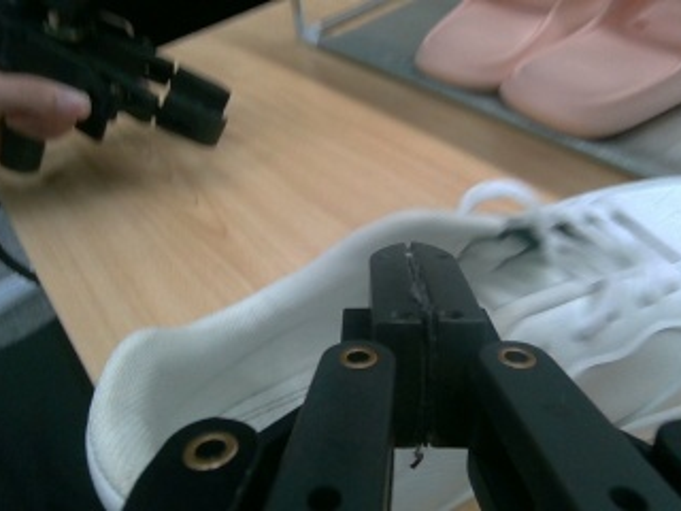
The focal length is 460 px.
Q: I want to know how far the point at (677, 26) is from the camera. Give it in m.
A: I'd estimate 0.327 metres.
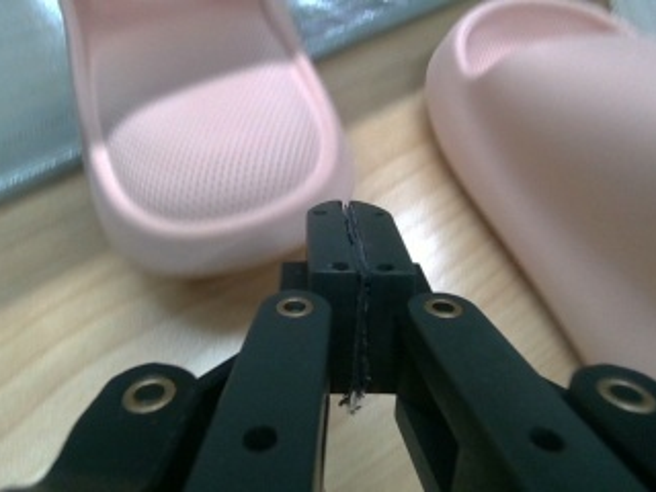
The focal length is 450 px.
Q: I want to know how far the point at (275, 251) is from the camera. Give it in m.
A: I'd estimate 0.131 metres.
